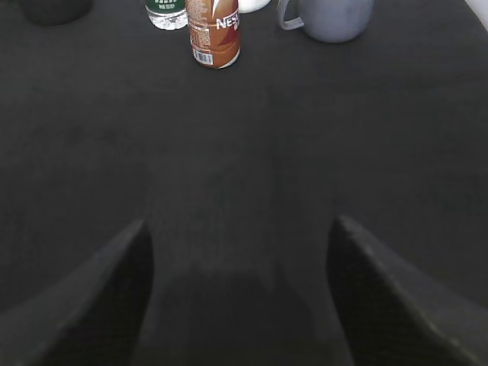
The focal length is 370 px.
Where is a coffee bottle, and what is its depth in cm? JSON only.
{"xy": [214, 32], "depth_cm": 33.8}
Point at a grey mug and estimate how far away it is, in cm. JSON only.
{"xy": [329, 17], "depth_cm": 37.5}
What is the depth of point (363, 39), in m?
0.398
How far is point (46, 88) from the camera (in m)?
0.368
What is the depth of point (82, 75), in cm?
38.0
